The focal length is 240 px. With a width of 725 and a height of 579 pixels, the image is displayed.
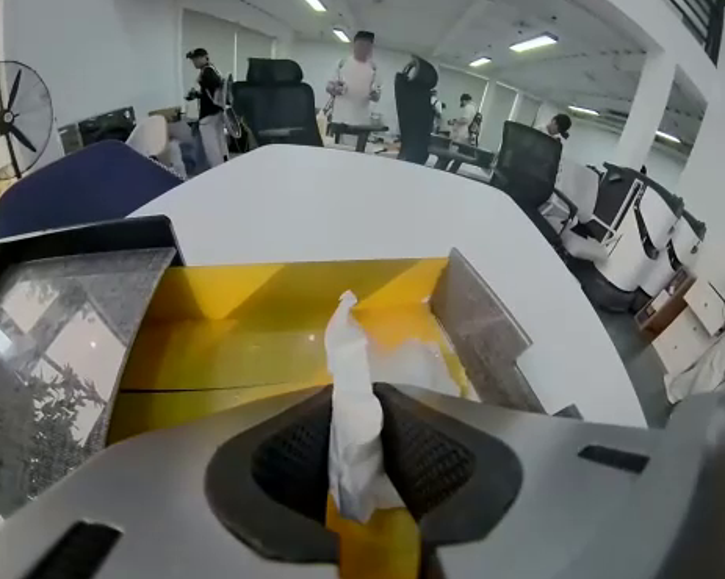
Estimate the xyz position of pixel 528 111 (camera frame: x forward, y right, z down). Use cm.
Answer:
(416.5, 413.3, -428.3)

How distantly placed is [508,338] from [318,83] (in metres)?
6.263

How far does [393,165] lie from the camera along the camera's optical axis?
0.488 metres

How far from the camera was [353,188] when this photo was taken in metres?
0.357

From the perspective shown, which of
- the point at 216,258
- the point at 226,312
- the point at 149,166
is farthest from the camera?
the point at 149,166

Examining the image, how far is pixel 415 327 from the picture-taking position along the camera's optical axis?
0.561ft

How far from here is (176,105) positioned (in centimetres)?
214.2

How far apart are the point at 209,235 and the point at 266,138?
0.832 m

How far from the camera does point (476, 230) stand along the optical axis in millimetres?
318

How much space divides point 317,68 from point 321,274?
246.62 inches

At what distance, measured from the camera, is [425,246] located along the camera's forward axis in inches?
10.46

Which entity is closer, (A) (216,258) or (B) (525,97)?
(A) (216,258)

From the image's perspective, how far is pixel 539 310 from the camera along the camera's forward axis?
0.214 metres

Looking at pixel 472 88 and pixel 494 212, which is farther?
pixel 472 88

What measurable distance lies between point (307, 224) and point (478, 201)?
0.339 m

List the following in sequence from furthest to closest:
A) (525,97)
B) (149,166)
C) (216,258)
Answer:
(525,97) → (149,166) → (216,258)

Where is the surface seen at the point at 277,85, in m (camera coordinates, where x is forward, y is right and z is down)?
(0.944, -0.449, -1.073)

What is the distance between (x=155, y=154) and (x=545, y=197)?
236.7cm

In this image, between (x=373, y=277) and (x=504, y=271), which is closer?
(x=373, y=277)

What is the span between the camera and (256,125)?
910 millimetres

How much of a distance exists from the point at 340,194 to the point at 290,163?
0.170 m

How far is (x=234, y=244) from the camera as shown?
219mm

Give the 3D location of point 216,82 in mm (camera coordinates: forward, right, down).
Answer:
(1799, -1638, -2289)
